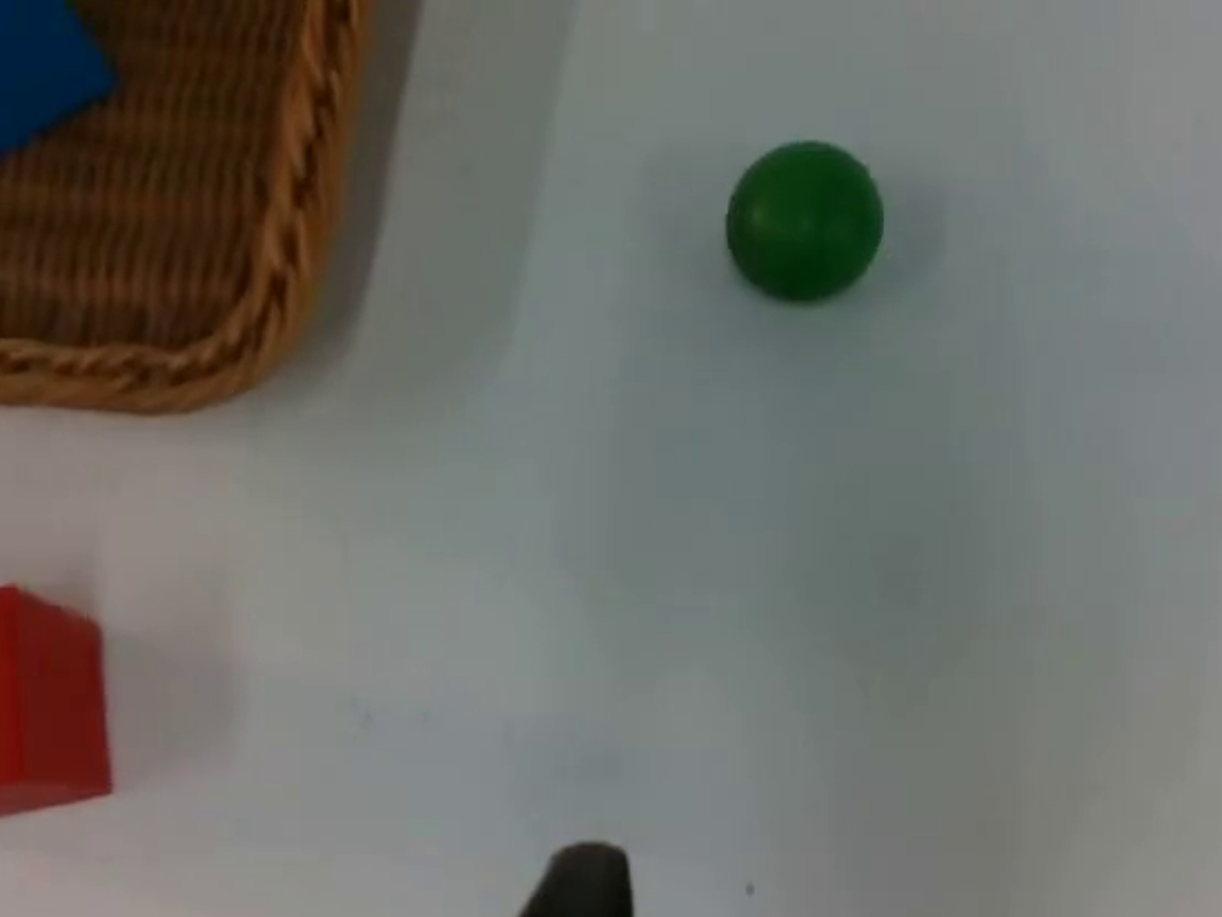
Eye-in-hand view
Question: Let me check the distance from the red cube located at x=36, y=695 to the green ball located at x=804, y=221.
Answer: 23 cm

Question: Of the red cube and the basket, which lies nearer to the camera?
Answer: the red cube

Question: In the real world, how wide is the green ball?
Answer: 4 cm

